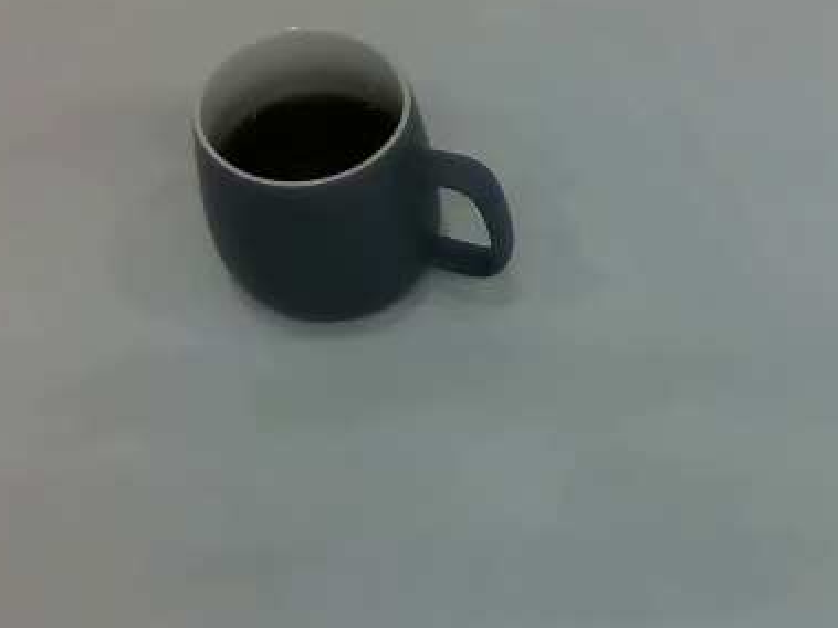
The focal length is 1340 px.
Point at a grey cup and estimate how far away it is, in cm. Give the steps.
Location: (306, 235)
Edge pixels: (298, 29), (387, 305)
Size in the image = √((387 − 298)² + (305 − 29)²) = 290 px
Actual size ≈ 11.5 cm
Distance from the camera = focal length × actual size / size in the image = 1340 × 11.5 / 290 = 53.1 cm
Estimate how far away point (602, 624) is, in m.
0.496
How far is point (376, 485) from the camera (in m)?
0.520
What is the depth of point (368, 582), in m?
0.502
